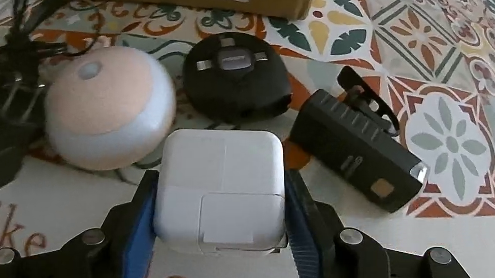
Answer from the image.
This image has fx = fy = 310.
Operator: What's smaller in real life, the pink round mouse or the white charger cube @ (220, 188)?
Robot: white charger cube
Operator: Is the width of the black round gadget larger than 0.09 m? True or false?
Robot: false
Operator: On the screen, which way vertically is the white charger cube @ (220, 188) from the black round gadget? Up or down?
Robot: down
